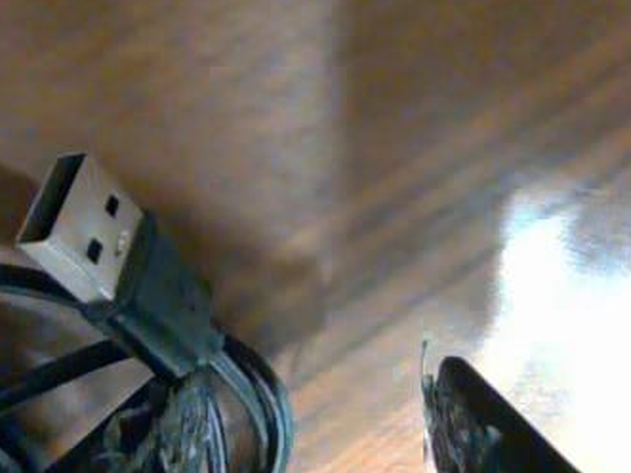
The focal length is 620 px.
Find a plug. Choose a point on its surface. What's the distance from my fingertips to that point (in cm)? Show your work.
Where the fingertips would meet: pixel (327, 386), depth: about 9.5 cm
Plug: pixel (96, 241), depth: about 7.2 cm
Ahead = object depth - fingertip depth = 7.2 - 9.5 = -2.3 cm
Right of the fingertips: about -2.7 cm
Down from the fingertips: about -2.5 cm
Total distance = sqrt(ahead^2 + right^2 + down^2) = sqrt((-2.3)^2 + (-2.7)^2 + (-2.5)^2) = 4.3 cm
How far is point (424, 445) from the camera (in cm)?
12.6
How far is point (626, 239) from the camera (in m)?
0.126
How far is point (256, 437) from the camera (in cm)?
10.8
